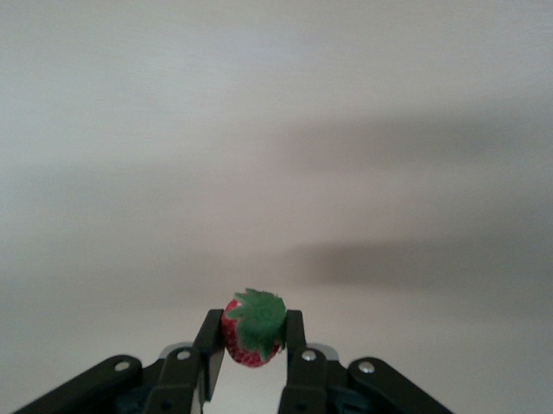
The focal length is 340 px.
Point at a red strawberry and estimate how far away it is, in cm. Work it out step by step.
Position in the image: (254, 316)
Edge pixels: (250, 367), (255, 290)
Size in pixels = sqrt((255 - 250)^2 + (367 - 290)^2) = 77 px
Physical size: about 3.1 cm
Distance from the camera = focal length * physical size / size in pixels = 340 * 3.1 / 77 = 13.7 cm
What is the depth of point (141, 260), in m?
0.25
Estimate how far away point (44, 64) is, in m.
0.22
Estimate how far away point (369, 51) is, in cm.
18.9
